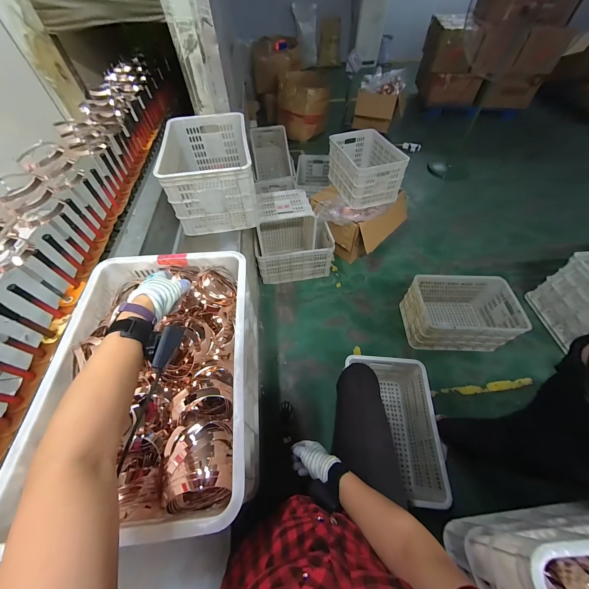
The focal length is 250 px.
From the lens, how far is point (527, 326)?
1283 mm

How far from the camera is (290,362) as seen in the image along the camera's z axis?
1.460m

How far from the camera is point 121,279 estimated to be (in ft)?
2.166

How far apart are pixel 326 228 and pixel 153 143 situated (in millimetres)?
1091

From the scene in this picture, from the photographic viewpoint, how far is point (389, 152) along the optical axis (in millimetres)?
1695

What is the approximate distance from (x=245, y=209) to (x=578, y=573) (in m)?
1.216

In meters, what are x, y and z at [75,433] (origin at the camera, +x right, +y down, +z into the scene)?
(-0.218, 0.138, 0.247)

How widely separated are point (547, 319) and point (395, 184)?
4.221 ft

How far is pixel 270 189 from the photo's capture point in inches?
83.46

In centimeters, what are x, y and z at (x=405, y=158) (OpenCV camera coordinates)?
(67.0, -82.5, 150.0)

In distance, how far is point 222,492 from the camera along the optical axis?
423 mm

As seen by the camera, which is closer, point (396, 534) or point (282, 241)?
point (396, 534)

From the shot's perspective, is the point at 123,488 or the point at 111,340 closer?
the point at 111,340

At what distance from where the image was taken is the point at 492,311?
1510mm

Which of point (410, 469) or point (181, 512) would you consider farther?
point (410, 469)

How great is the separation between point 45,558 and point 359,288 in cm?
178.0

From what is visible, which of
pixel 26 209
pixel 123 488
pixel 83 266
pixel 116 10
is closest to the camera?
pixel 123 488

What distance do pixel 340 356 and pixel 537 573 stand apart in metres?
1.094

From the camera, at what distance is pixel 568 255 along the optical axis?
1.392 m

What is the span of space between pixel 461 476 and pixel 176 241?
1.605 metres

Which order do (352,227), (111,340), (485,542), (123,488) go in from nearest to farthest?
(111,340) < (123,488) < (485,542) < (352,227)

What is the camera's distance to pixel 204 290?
0.585 metres

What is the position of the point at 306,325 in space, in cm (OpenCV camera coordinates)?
(7.5, 19.6, 156.2)
